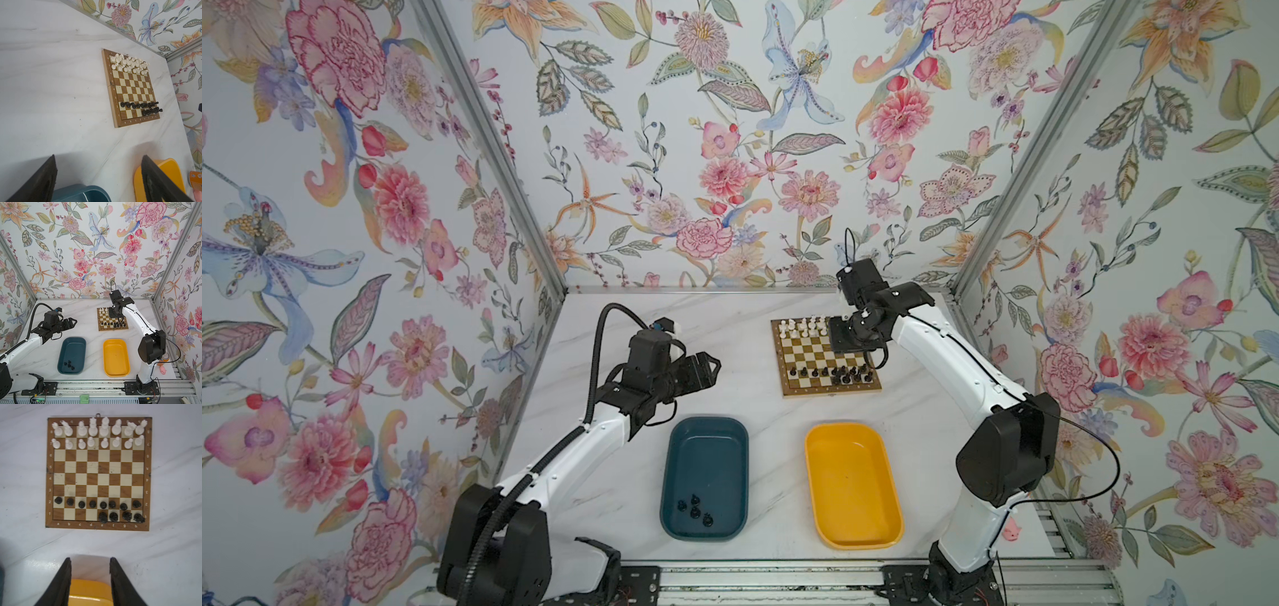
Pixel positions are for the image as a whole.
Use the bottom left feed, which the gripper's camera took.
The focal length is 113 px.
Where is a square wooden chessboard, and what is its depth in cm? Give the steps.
Position in the image: (96, 525)
Edge pixels: (46, 470), (151, 473)
Span in the image = √((151 - 46)² + (473 - 470)²) = 105 px
Physical span ≈ 23.9 cm
Depth = focal length × physical span / span in the image = 113 × 23.9 / 105 = 25.7 cm
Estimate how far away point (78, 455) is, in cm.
25.9
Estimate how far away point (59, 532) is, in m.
0.279
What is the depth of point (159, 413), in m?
0.264
